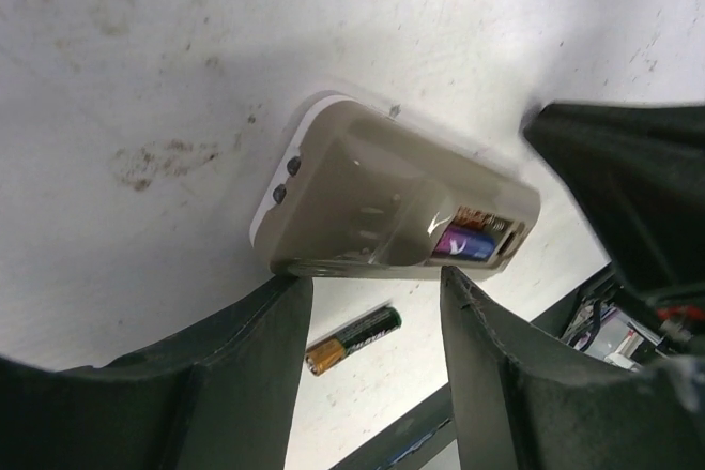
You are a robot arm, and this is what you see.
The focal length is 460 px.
How much farther forward along the approach axis is the purple battery at pixel column 463, row 243 than the fingertips?
Answer:
17 mm
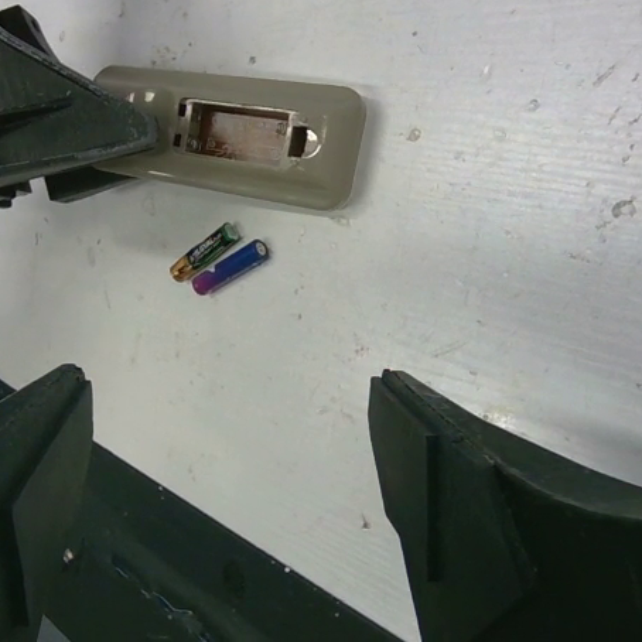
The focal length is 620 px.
How much farther forward along the approach axis is the purple battery at pixel column 252, row 253 than the fingertips?
Answer:
114 mm
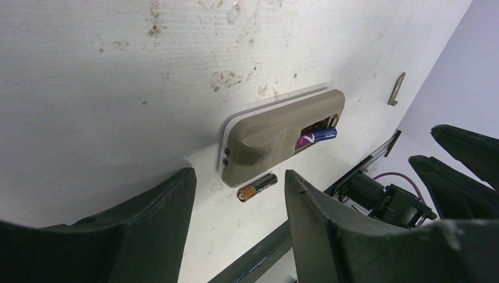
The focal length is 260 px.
How much farther forward along the approach axis is the purple battery at pixel column 312, row 137 than the fingertips?
Answer:
50 mm
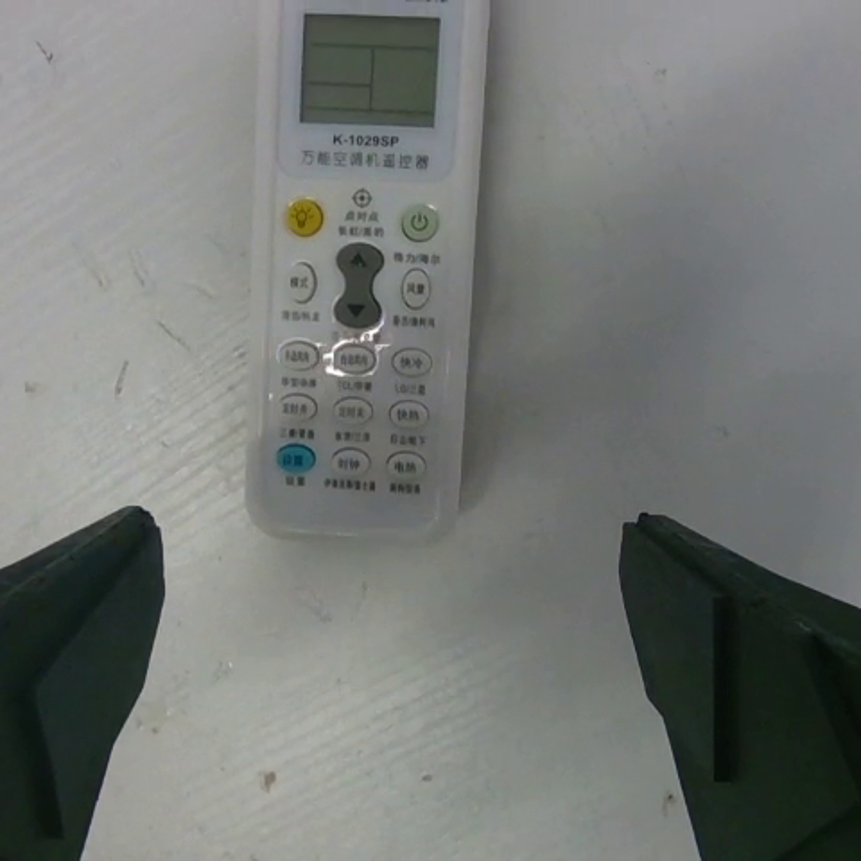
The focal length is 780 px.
How much farther forward along the approach axis is the remote control at pixel column 372, row 63 than the fingertips?
Answer:
85 mm
